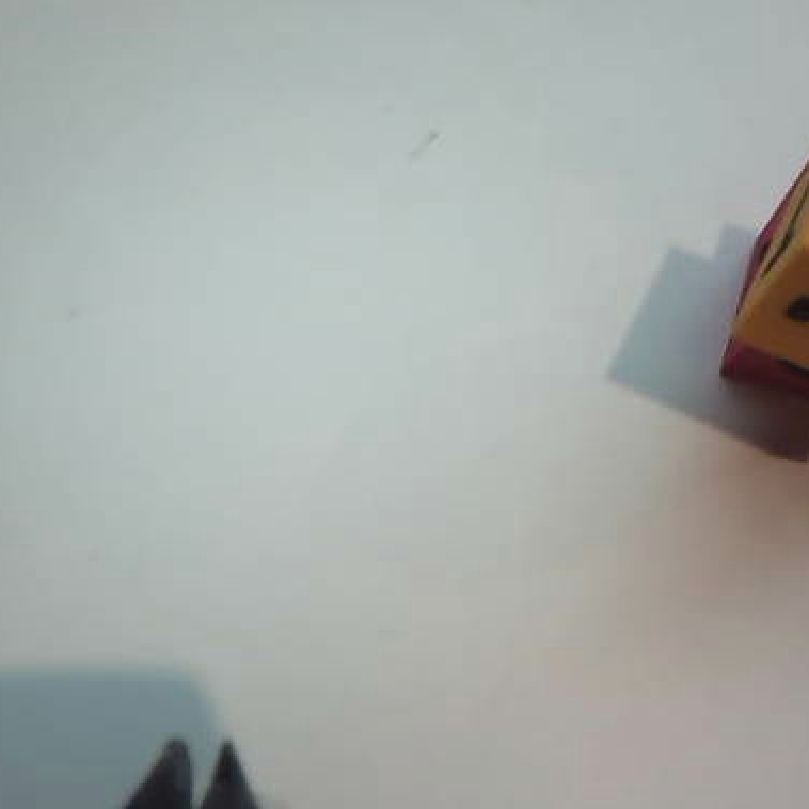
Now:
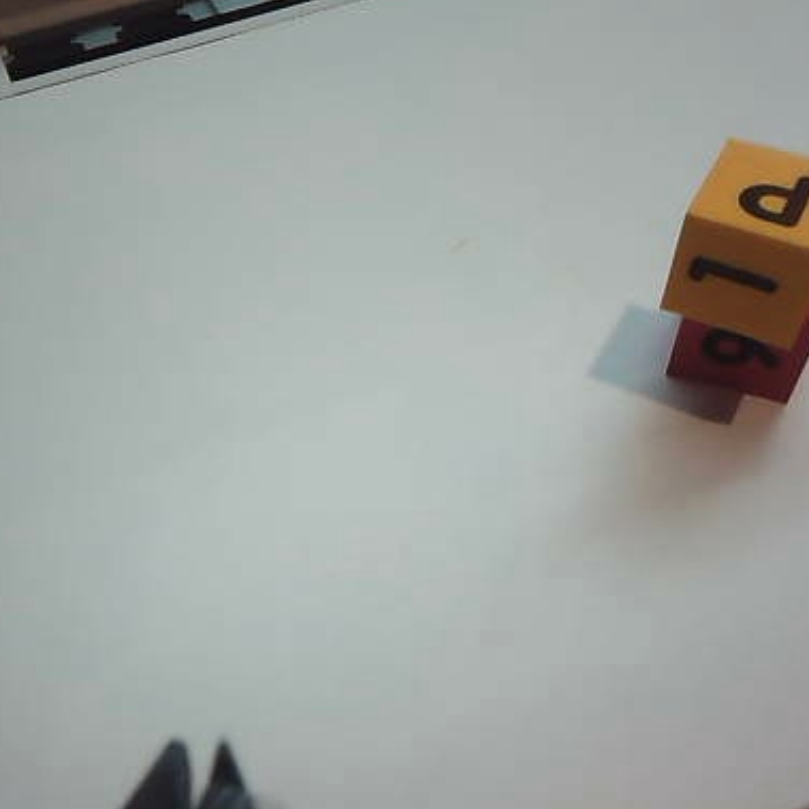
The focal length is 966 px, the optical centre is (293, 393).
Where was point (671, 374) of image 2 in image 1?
[727, 374]
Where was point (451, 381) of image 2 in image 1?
[413, 390]
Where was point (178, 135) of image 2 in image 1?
out of view
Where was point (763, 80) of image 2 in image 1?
out of view
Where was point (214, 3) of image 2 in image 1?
out of view
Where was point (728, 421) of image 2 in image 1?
[805, 456]
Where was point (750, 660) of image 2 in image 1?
out of view
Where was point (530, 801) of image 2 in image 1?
out of view
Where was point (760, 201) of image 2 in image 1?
out of view
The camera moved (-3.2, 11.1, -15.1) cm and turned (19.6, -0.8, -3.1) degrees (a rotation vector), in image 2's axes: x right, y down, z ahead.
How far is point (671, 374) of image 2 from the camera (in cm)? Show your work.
Match in image 1: (727, 374)
Lens distortion: small
Corrected for the turn = (727, 374) rotated by (-19.6, 0.8, 3.1) degrees = (761, 743)
Parallax in y = 743 - 374 = 369 px
Pixels from centre = 743 - 393 = 350 px
Depth = (focal length * move down - pixels from centre * move ahead) / parallax = (966 * 11.1 - 350 * (-15.1)) / 369 = (10722.6 - (-5285)) / 369 = 16007.6 / 369 = 43.4 cm
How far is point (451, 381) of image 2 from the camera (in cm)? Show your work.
Match in image 1: (413, 390)
Lens distortion: small
Corrected for the turn = (413, 390) rotated by (-19.6, 0.8, 3.1) degrees = (425, 741)
Parallax in y = 741 - 381 = 360 px
Pixels from centre = 741 - 393 = 348 px
Depth = (focal length * move down - pixels from centre * move ahead) / parallax = (966 * 11.1 - 348 * (-15.1)) / 360 = (10722.6 - (-5254.8)) / 360 = 15977.4 / 360 = 44.4 cm
